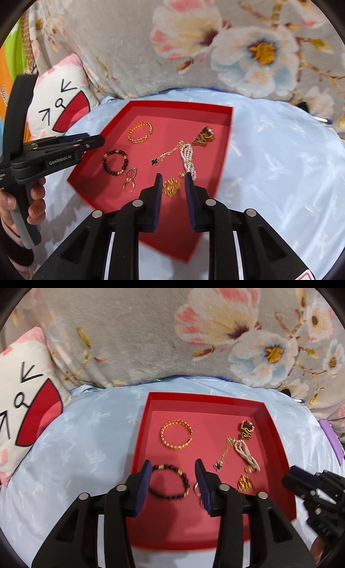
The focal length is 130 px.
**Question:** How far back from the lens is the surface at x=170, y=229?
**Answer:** 156mm.

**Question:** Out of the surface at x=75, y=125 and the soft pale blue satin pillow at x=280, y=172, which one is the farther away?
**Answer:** The surface at x=75, y=125.

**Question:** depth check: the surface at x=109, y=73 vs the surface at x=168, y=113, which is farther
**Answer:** The surface at x=109, y=73.

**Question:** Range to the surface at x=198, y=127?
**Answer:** 265mm.

